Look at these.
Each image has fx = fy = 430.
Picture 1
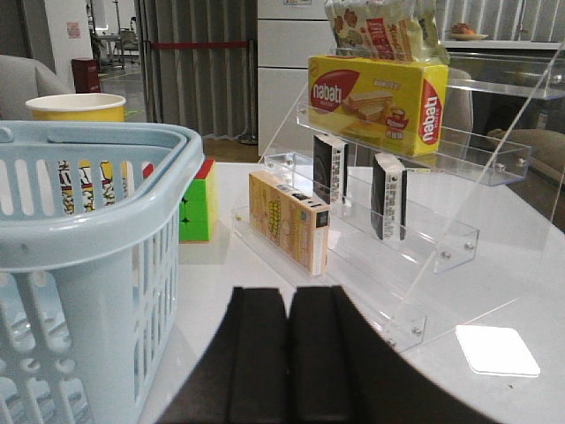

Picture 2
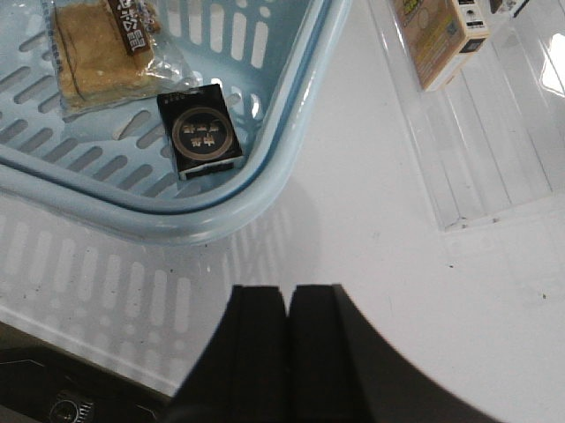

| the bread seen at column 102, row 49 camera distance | 14 in |
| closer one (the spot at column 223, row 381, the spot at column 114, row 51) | The spot at column 223, row 381 |
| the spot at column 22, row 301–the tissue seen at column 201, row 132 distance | 7 in |
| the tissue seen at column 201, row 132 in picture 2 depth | 14 in |
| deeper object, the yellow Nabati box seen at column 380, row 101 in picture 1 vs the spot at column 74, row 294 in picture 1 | The yellow Nabati box seen at column 380, row 101 in picture 1 |
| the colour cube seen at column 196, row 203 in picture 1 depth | 22 in |
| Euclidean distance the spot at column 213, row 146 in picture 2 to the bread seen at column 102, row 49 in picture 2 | 5 in |
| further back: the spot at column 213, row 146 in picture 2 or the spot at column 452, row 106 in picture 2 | The spot at column 452, row 106 in picture 2 |
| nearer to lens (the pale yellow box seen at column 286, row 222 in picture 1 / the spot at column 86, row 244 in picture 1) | The spot at column 86, row 244 in picture 1 |
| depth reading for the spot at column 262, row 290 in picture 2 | 4 in |
